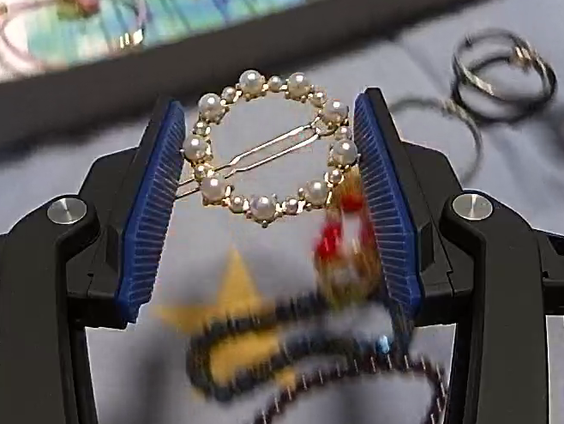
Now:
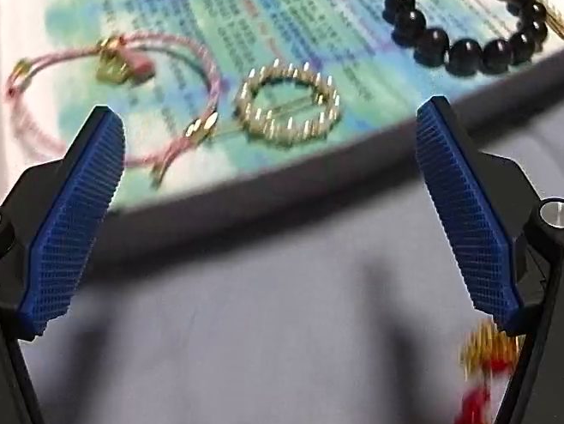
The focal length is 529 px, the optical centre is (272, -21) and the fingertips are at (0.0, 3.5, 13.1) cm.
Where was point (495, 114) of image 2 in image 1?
[363, 28]
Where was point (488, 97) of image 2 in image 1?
[348, 8]
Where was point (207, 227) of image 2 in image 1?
[127, 97]
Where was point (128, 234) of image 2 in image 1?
[70, 112]
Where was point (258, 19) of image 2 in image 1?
out of view
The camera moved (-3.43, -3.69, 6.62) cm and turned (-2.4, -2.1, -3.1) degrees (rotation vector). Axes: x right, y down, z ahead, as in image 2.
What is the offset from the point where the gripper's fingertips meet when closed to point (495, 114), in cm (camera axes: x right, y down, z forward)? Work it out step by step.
Same point in image 1: (363, 28)
Lens distortion: too large to triangulate
Depth ~ 18.1 cm
Right of the camera ~ 8.3 cm
Down from the camera ~ 5.1 cm
Offset = (right, down, depth) - fingertips = (8.3, 5.1, 18.1) - (0.0, 3.5, 13.1) = (8.3, 1.6, 5.0) cm
Between the fingers? no
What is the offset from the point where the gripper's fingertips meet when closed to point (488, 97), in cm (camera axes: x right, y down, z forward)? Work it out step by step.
Same point in image 1: (348, 8)
Lens distortion: too large to triangulate
Depth ~ 16.7 cm
Right of the camera ~ 7.4 cm
Down from the camera ~ 4.0 cm
Offset = (right, down, depth) - fingertips = (7.4, 4.0, 16.7) - (0.0, 3.5, 13.1) = (7.4, 0.5, 3.6) cm
Between the fingers? no
